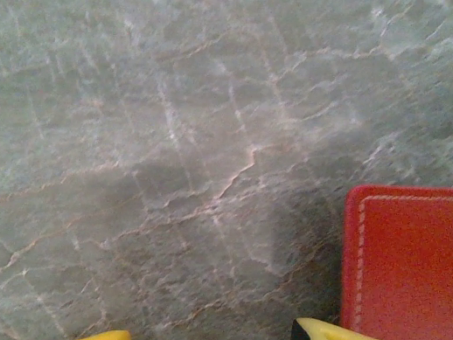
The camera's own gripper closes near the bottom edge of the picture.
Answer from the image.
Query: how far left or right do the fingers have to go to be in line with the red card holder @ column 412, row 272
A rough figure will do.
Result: About 6 cm to the right.
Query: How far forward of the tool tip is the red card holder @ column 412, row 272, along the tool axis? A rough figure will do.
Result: Still 2 cm.
